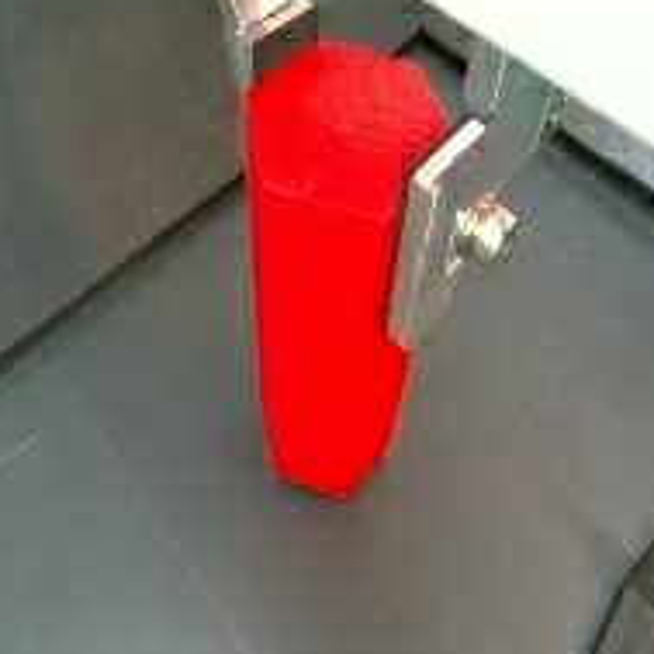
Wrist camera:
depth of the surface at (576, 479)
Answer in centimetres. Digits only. 21.0
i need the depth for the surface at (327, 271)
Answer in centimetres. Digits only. 12.8
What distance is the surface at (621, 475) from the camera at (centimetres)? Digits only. 21.2
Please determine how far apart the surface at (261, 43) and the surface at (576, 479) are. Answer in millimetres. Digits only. 166
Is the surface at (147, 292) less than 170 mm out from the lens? No
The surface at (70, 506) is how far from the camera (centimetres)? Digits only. 18.9
